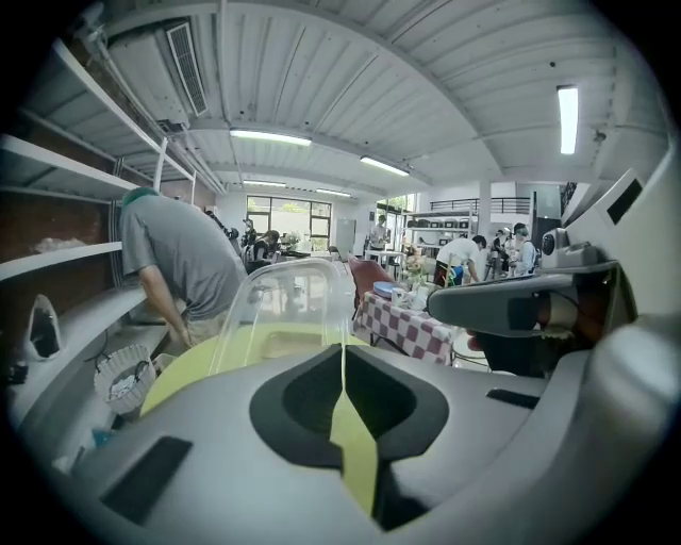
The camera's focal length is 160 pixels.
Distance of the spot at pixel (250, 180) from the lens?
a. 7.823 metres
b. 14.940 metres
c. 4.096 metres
c. 4.096 metres
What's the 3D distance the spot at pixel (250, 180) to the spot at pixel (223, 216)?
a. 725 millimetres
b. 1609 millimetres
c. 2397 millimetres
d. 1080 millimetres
b. 1609 millimetres
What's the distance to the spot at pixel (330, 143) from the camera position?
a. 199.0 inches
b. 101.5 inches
b. 101.5 inches
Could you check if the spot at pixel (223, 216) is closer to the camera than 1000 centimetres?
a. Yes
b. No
a. Yes
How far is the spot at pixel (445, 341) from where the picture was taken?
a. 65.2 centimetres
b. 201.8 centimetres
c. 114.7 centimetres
a. 65.2 centimetres
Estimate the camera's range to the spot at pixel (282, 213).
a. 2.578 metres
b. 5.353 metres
b. 5.353 metres
